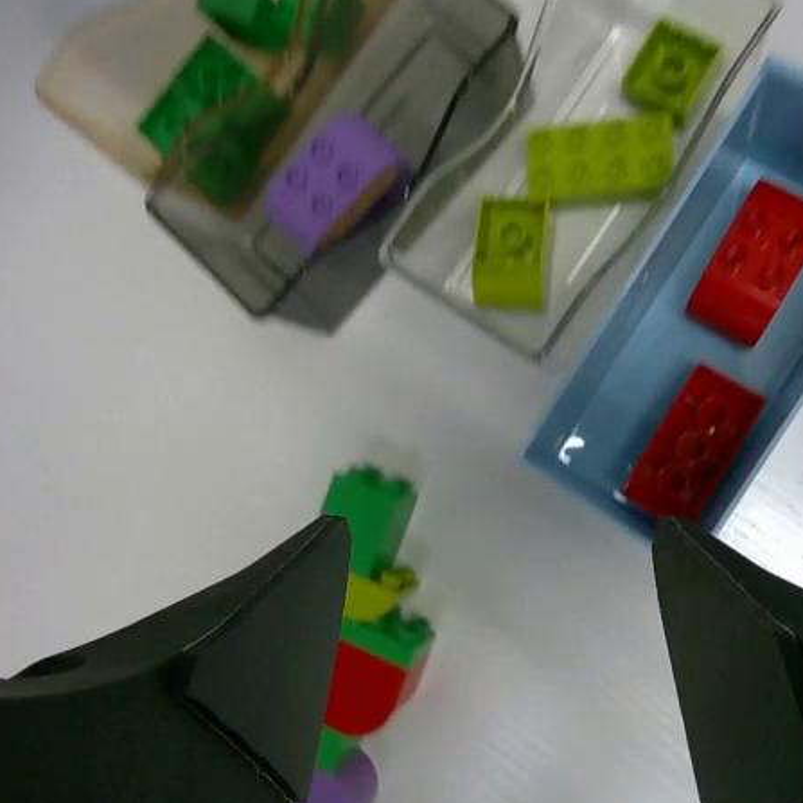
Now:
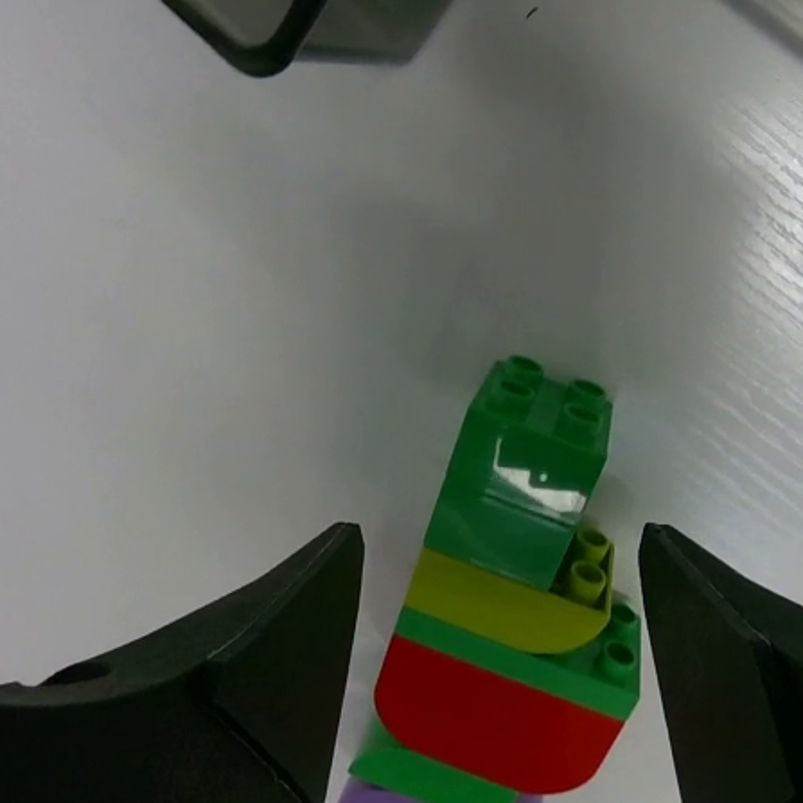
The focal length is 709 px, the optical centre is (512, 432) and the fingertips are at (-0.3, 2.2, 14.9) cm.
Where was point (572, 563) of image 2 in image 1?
[384, 568]
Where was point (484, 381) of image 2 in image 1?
[344, 472]
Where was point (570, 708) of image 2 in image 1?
[375, 660]
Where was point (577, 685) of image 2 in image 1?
[378, 642]
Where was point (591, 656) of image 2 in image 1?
[388, 623]
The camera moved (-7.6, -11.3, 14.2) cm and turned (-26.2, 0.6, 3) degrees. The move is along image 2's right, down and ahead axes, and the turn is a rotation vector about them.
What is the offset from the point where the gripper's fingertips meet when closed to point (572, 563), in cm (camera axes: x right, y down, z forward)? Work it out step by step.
Match in image 1: (384, 568)
Lens distortion: small
With the camera's turn undone = (384, 568) rotated by (26.2, -0.6, -3) degrees = (373, 245)
Parallax in y = 245 - 563 = -318 px
Pixels from centre = 245 - 432 = -187 px
Depth = (focal length · move down - pixels from centre · move ahead) / parallax = (709 · (-11.3) - (-187) · 14.2) / (-318) = (-8011.7 - (-2655.4)) / (-318) = -5356.3 / (-318) = 16.8 cm
Right of the camera = (x - centre x) · depth / focal length = (572 - 512) · 16.8 / 709 = 1.4 cm
Down from the camera = (y - centre y) · depth / focal length = (563 - 432) · 16.8 / 709 = 3.1 cm
Offset = (right, down, depth) - fingertips = (1.4, 3.1, 16.8) - (-0.3, 2.2, 14.9) = (1.7, 0.9, 1.9) cm
Between the fingers? no
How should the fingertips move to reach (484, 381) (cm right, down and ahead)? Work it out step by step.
Match in image 1: (344, 472)
Lens distortion: small
With the camera's turn undone = (344, 472) rotated by (26.2, -0.6, -3) degrees = (315, 142)
Parallax in y = 142 - 381 = -239 px
Pixels from centre = 142 - 432 = -290 px
Depth = (focal length · move down - pixels from centre · move ahead) / parallax = (709 · (-11.3) - (-290) · 14.2) / (-239) = (-8011.7 - (-4118)) / (-239) = -3893.7 / (-239) = 16.3 cm
Right of the camera = (x - centre x) · depth / focal length = (484 - 512) · 16.3 / 709 = -0.6 cm
Down from the camera = (y - centre y) · depth / focal length = (381 - 432) · 16.3 / 709 = -1.2 cm
Offset = (right, down, depth) - fingertips = (-0.6, -1.2, 16.3) - (-0.3, 2.2, 14.9) = (-0.3, -3.4, 1.4) cm
Between the fingers? no
